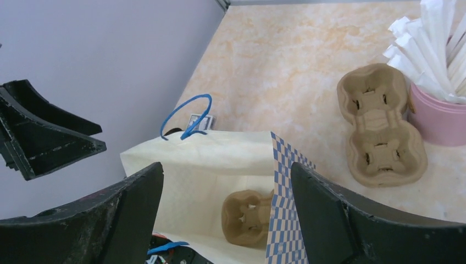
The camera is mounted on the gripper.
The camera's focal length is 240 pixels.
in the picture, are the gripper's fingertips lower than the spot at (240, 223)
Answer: No.
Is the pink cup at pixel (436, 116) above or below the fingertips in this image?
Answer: Above.
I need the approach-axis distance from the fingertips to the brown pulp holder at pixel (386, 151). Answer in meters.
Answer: 0.157 meters.
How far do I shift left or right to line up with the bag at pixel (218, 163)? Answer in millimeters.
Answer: Left: 21 millimeters.
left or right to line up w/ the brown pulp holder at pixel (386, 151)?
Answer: Right.
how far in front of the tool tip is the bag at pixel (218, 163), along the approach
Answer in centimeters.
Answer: 15.7 centimeters.
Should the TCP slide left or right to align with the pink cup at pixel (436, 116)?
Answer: Right.
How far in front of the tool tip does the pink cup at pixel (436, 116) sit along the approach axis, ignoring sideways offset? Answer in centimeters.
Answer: 14.2 centimeters.
